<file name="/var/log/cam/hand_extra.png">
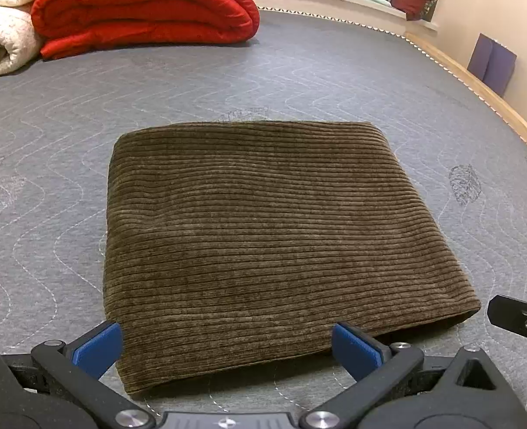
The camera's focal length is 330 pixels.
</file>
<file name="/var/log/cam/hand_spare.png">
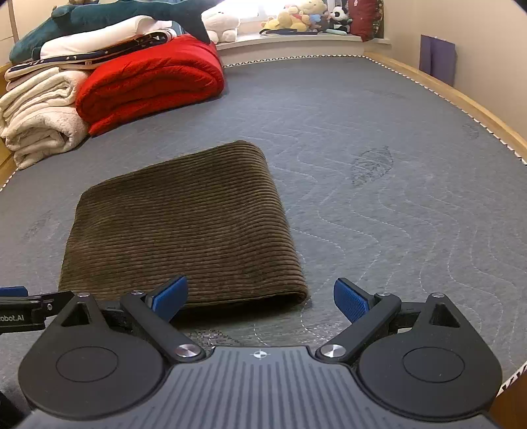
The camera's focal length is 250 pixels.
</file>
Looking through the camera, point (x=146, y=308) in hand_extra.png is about 19.6 cm away.
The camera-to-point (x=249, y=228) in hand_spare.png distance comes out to 29.3 cm.
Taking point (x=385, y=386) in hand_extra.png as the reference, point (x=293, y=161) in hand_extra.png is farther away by 25.0 cm.
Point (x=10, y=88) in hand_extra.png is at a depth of 52.5 cm.
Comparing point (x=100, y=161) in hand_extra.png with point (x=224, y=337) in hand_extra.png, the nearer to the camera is point (x=224, y=337) in hand_extra.png.
